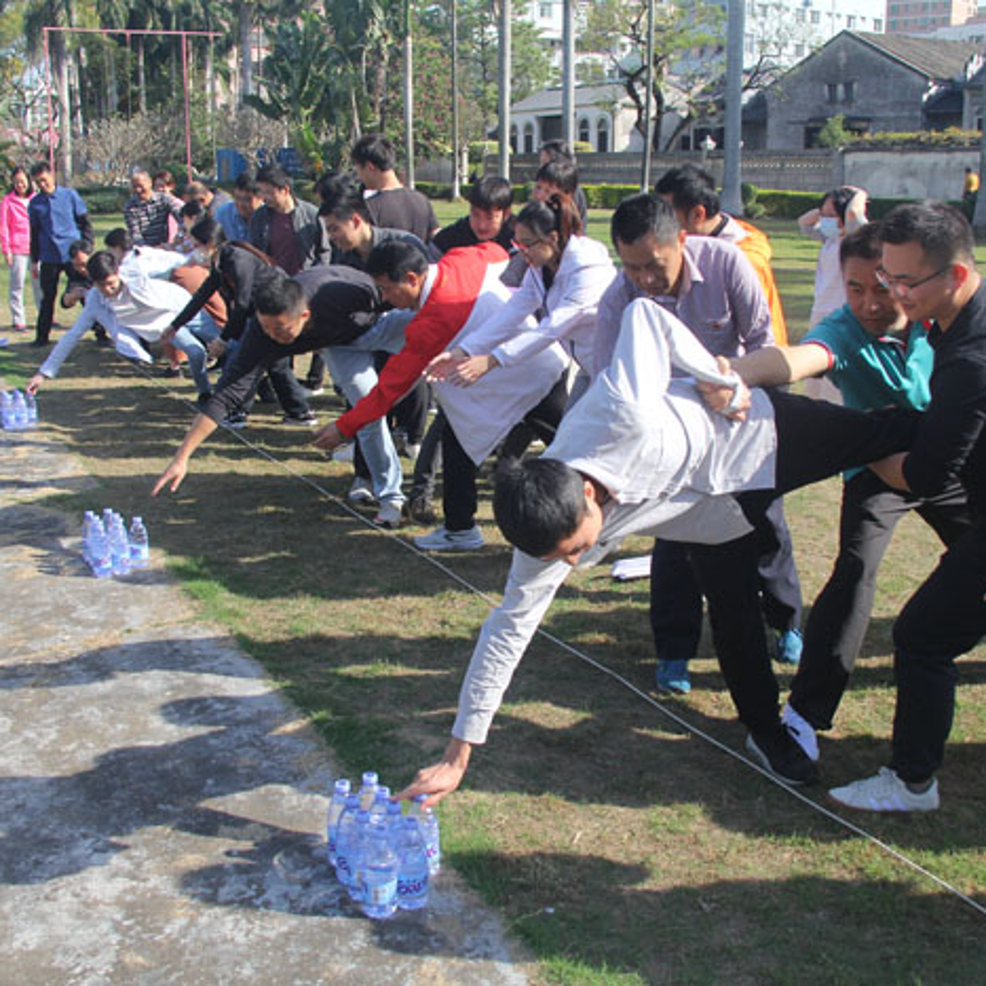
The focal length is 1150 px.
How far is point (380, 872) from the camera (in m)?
3.146
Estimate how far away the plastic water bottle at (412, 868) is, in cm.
317.8
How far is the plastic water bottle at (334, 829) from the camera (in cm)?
337.1
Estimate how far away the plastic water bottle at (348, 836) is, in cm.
324.2
